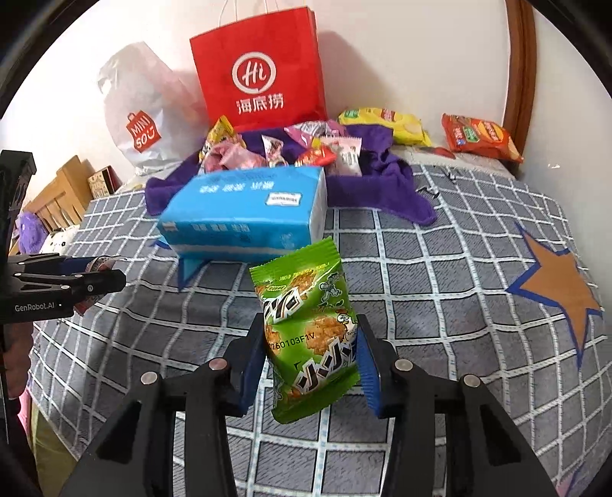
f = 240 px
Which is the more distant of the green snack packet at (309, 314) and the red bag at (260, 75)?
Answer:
the red bag
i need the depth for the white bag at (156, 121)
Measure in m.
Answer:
0.347 m
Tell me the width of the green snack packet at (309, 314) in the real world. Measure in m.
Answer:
0.042 m
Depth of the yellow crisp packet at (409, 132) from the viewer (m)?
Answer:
0.361 m
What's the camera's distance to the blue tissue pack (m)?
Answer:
0.176 m
